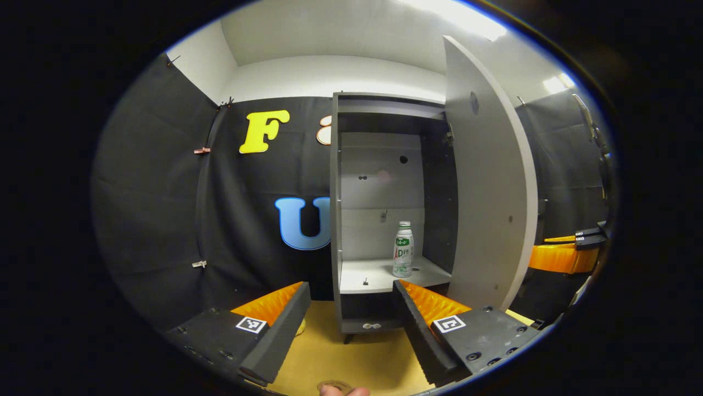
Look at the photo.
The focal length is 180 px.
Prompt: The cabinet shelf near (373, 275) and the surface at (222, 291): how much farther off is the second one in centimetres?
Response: 18.3 cm

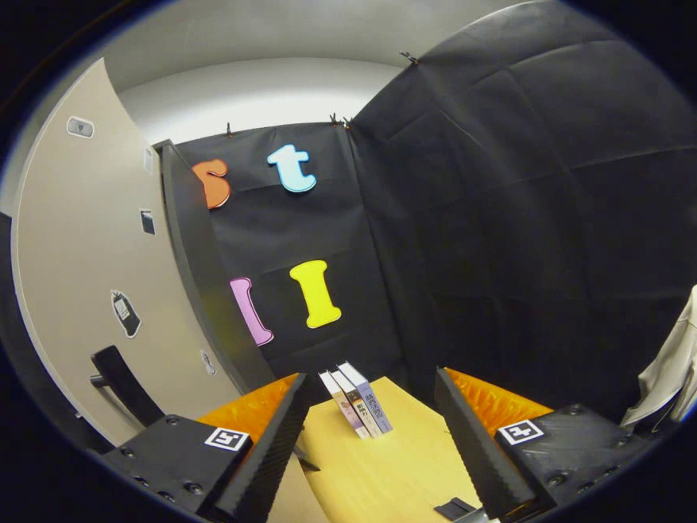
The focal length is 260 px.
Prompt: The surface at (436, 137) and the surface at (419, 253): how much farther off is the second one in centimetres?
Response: 6.9 cm

